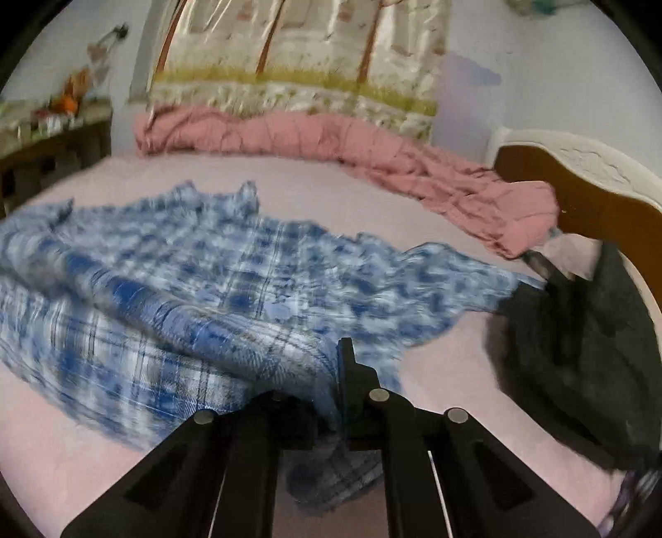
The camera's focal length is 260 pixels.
[request] Measure how far the spot at pixel <153, 242> and the spot at pixel <525, 297> are from each other. Give it in millimeters. Answer in a sentence.
[reply] It comes to 491mm.
[request] The spot at pixel <343, 249> or the spot at pixel <525, 297>, which one's closer? Answer in a sentence.
[reply] The spot at pixel <525, 297> is nearer.
[request] Need the closer of the spot at pixel <426, 213> and the spot at pixel <391, 109> to the camera. Answer in a sentence.
[reply] The spot at pixel <426, 213> is in front.
